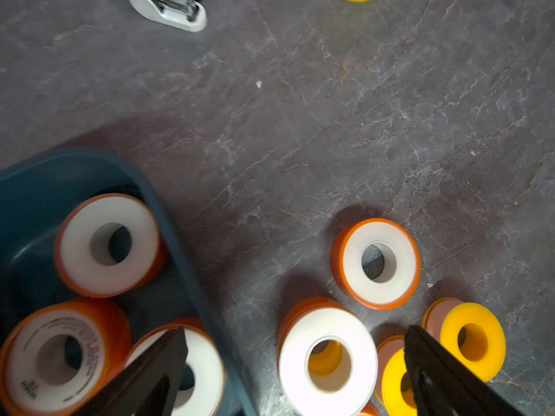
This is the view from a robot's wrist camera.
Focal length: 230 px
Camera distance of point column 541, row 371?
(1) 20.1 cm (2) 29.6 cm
1
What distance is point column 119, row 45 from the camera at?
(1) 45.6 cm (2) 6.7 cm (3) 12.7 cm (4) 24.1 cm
4
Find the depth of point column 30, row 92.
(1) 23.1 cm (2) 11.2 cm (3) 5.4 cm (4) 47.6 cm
1
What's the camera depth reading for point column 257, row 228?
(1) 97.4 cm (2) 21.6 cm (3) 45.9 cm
2
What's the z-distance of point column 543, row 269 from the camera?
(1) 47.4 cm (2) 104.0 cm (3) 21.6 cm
3
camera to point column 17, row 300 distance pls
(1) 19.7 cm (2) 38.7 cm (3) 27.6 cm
1
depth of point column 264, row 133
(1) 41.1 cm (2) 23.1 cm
2
